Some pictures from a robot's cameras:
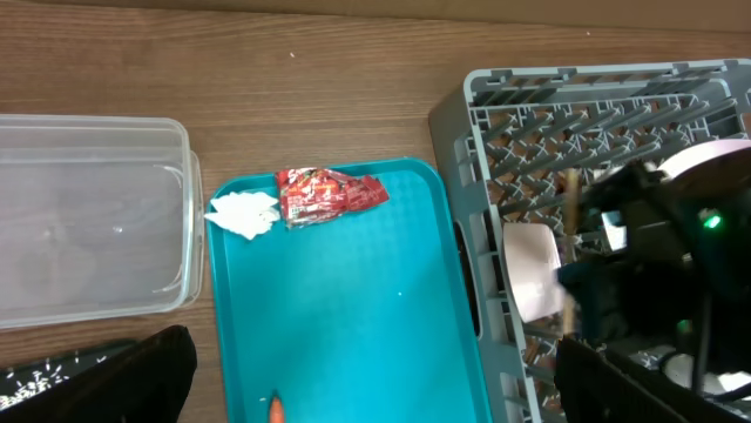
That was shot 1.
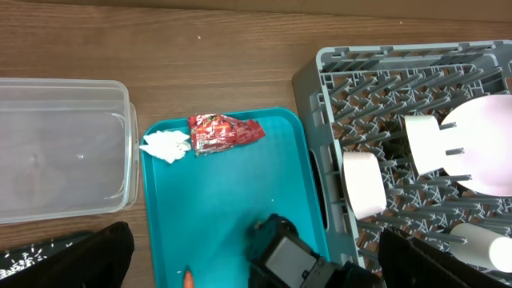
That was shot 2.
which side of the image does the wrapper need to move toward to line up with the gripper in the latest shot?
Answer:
Right
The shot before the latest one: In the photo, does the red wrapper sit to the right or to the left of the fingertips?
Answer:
Left
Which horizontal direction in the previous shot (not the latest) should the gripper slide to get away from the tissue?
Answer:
Right
